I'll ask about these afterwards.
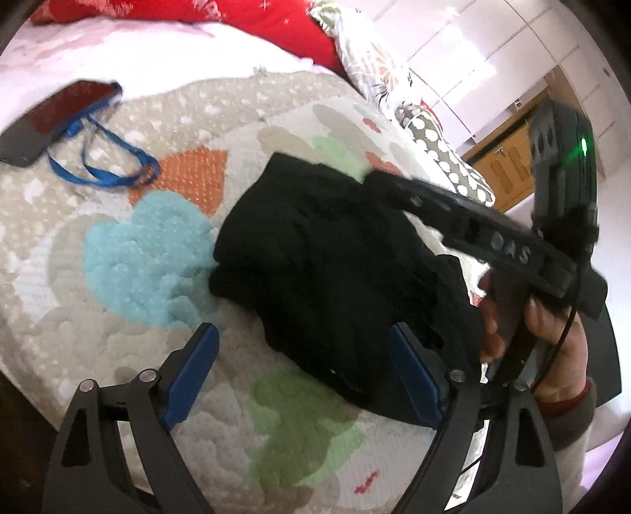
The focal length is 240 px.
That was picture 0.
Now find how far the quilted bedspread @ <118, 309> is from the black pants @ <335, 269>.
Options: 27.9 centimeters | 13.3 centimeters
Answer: 13.3 centimeters
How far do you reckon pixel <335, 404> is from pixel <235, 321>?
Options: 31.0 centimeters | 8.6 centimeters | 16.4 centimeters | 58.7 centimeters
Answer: 8.6 centimeters
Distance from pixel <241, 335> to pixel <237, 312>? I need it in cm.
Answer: 1.4 centimeters
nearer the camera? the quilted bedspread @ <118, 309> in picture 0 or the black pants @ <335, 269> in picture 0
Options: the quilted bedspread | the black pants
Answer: the quilted bedspread
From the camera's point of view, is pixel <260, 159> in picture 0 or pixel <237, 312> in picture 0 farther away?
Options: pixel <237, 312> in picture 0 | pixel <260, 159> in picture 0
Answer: pixel <260, 159> in picture 0
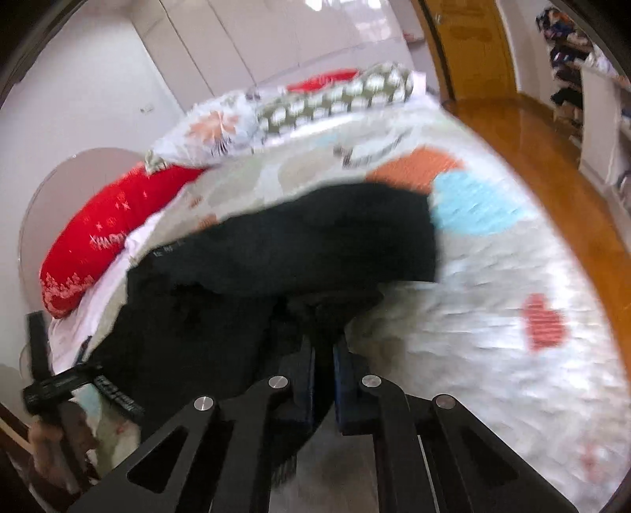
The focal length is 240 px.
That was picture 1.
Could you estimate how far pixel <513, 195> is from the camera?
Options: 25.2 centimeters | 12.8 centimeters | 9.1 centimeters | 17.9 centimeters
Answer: 17.9 centimeters
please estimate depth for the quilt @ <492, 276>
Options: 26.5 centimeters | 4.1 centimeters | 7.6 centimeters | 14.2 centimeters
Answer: 14.2 centimeters
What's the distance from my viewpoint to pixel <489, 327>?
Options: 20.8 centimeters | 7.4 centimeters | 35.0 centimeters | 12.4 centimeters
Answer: 12.4 centimeters
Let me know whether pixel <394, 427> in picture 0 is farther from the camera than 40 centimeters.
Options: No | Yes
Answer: No
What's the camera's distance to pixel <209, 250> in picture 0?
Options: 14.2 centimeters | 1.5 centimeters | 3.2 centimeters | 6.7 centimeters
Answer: 14.2 centimeters
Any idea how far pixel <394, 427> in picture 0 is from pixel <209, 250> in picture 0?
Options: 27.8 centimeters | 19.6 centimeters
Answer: 19.6 centimeters
